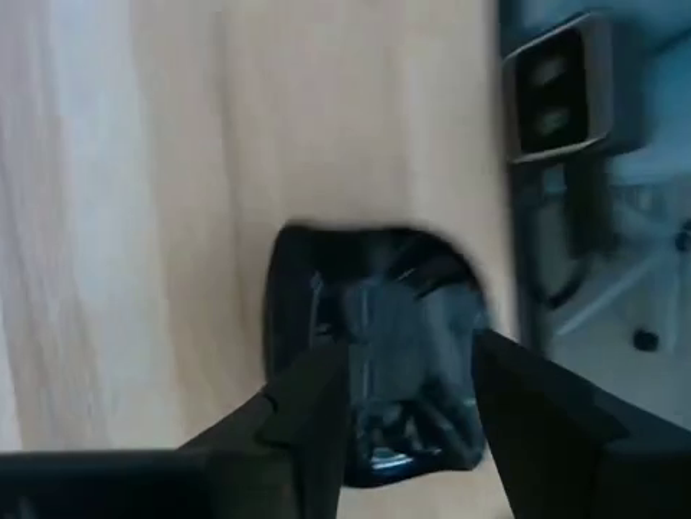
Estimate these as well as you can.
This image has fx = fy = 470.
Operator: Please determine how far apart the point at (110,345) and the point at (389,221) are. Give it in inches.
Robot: 4.1 in
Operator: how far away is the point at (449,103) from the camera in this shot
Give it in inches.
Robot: 7.2 in
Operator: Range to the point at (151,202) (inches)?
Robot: 5.9 in
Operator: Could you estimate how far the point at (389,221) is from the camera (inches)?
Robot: 6.9 in
